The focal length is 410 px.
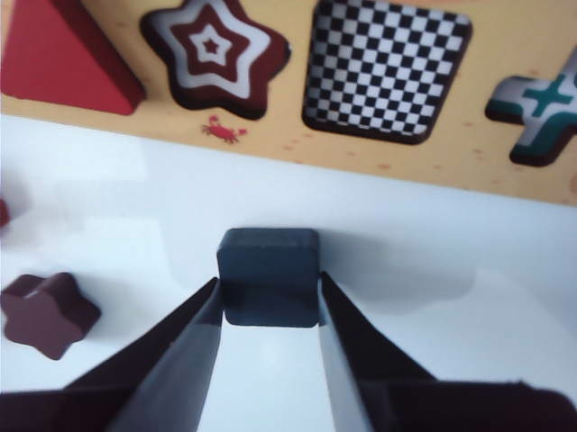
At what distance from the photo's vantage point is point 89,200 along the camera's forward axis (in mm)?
140

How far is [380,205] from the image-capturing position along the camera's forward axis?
0.433ft

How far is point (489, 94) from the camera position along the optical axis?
0.10 m

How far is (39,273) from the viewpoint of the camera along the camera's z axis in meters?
0.16

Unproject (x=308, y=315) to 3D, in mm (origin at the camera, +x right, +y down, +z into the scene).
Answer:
(5, 31, 128)

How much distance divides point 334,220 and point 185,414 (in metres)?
0.07

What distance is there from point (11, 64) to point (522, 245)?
15.5 cm

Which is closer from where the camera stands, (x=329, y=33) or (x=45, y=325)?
(x=329, y=33)

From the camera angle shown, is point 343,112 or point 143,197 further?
point 143,197

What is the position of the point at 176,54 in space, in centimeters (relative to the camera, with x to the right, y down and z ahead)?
(-3.0, -4.1, 10.6)

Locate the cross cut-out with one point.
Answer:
(534, 105)

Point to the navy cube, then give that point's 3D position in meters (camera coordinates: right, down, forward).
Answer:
(269, 275), at (-0.007, 0.018, 0.123)

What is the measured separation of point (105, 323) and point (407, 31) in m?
0.15

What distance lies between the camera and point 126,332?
167 millimetres

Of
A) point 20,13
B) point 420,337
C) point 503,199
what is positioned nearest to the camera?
point 20,13

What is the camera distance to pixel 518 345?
154mm

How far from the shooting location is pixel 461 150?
0.364ft

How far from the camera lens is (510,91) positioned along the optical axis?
0.10 m

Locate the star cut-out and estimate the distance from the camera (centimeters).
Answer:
(215, 56), 10.5 centimeters

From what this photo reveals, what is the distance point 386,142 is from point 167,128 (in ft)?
0.20
